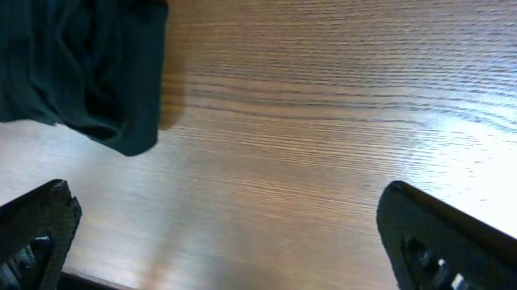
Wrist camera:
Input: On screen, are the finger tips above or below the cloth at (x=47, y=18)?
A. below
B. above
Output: A
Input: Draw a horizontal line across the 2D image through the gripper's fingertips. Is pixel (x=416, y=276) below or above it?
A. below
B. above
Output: A
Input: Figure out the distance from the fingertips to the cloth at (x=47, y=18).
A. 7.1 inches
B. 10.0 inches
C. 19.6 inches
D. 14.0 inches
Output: A
